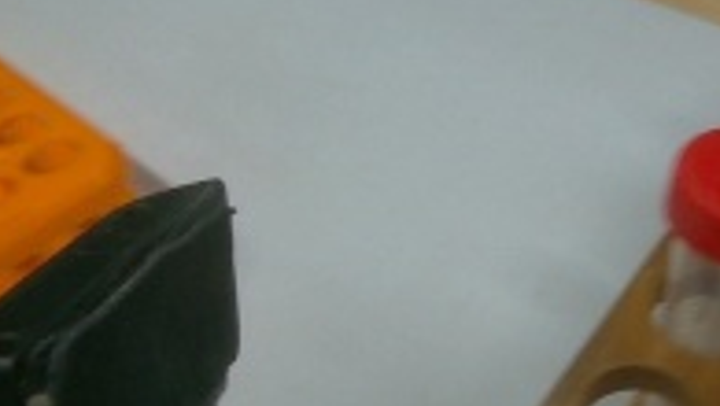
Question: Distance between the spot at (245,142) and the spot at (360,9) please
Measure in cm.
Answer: Looks like 10.6cm.

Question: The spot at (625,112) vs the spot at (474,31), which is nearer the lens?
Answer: The spot at (625,112) is in front.

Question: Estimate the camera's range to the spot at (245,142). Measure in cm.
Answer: Estimated at 34.8cm.

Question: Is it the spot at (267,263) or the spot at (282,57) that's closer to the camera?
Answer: The spot at (267,263) is nearer the lens.

